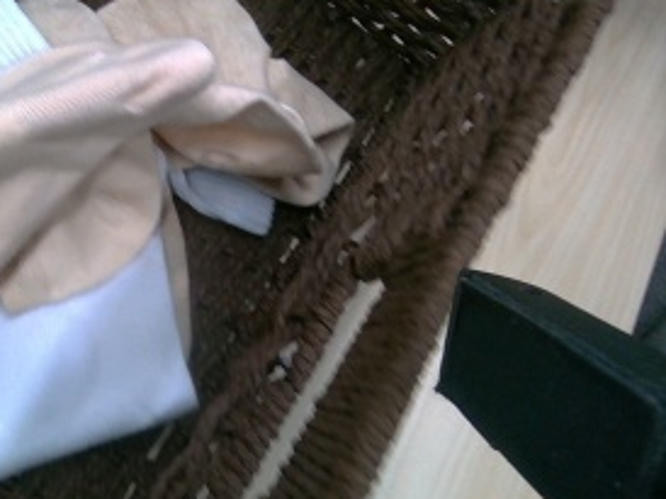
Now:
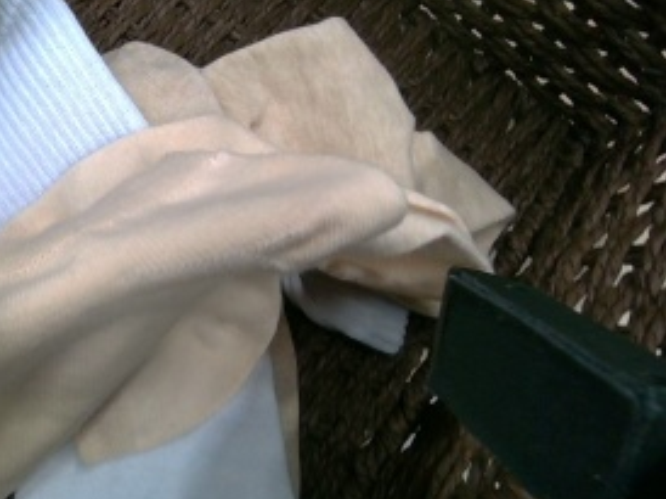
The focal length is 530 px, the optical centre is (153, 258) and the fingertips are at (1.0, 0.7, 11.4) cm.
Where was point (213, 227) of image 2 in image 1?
[81, 84]
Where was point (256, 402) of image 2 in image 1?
[149, 266]
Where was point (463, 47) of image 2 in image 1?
[317, 1]
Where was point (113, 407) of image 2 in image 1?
[28, 261]
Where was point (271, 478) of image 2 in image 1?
[159, 319]
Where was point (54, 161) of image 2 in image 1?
out of view
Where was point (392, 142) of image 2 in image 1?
[250, 63]
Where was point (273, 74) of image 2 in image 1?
[156, 15]
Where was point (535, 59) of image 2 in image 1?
[370, 7]
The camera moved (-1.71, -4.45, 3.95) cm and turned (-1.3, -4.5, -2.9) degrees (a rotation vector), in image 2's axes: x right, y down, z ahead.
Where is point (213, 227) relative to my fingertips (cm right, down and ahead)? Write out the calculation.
In image 1: (81, 84)
Lens distortion: small
Corrected for the turn = (81, 84) rotated by (1.3, 4.5, 2.9) degrees = (132, 69)
Parallax in y = 69 - 227 = -158 px
Pixels from centre = 69 - 258 = -189 px
Depth = (focal length · move down - pixels from centre · move ahead) / parallax = (530 · (-4.45) - (-189) · 3.95) / (-158) = (-2358.5 - (-746.55)) / (-158) = -1611.95 / (-158) = 10.2 cm
Right of the camera = (x - centre x) · depth / focal length = (213 - 153) · 10.2 / 530 = 1.2 cm
Down from the camera = (y - centre y) · depth / focal length = (227 - 258) · 10.2 / 530 = -0.6 cm
Offset = (right, down, depth) - fingertips = (1.2, -0.6, 10.2) - (1.0, 0.7, 11.4) = (0.2, -1.3, -1.2) cm
Between the fingers? maybe
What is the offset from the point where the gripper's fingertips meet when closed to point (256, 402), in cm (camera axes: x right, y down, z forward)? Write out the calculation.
In image 1: (149, 266)
Lens distortion: small
Corrected for the turn = (149, 266) rotated by (1.3, 4.5, 2.9) degrees = (191, 255)
Parallax in y = 255 - 402 = -147 px
Pixels from centre = 255 - 258 = -3 px
Depth = (focal length · move down - pixels from centre · move ahead) / parallax = (530 · (-4.45) - (-3) · 3.95) / (-147) = (-2358.5 - (-11.85)) / (-147) = -2346.65 / (-147) = 16.0 cm
Right of the camera = (x - centre x) · depth / focal length = (256 - 153) · 16.0 / 530 = 3.1 cm
Down from the camera = (y - centre y) · depth / focal length = (402 - 258) · 16.0 / 530 = 4.3 cm
Offset = (right, down, depth) - fingertips = (3.1, 4.3, 16.0) - (1.0, 0.7, 11.4) = (2.1, 3.6, 4.6) cm
Between the fingers? no
